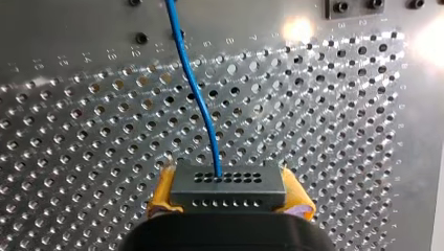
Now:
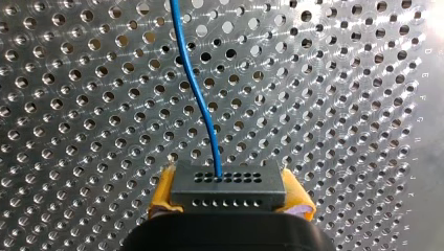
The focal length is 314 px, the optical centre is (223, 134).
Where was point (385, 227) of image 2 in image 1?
[374, 226]
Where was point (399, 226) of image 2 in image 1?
[387, 225]
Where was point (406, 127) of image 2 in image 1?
[389, 133]
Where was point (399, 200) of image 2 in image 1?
[386, 199]
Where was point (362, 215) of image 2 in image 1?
[353, 215]
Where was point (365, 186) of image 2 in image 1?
[355, 187]
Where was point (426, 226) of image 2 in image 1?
[412, 224]
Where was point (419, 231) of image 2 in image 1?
[405, 229]
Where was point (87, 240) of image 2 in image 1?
out of view
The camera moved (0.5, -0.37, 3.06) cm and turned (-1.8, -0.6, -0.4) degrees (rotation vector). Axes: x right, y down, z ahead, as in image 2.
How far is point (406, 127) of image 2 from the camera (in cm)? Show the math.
Match in image 1: (389, 133)
Lens distortion: small
Without the rotation = (389, 133) rotated by (1.8, 0.6, 0.4) degrees = (393, 124)
Shift in x = 393 − 406 = -13 px
Pixels from centre = 393 − 223 = 170 px
Depth = (focal length × move right − pixels from centre × move ahead) / shift = (314 × 0.5 − 170 × 3.06) / (-13) = (157 − 520.2) / (-13) = -363.2 / (-13) = 27.9 cm
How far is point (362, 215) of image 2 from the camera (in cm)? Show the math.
Match in image 1: (353, 215)
Lens distortion: small
Without the rotation = (353, 215) rotated by (1.8, 0.6, 0.4) degrees = (355, 206)
Shift in y = 206 − 215 = -9 px, too small to triangulate
Depth ≈ 31.7 cm
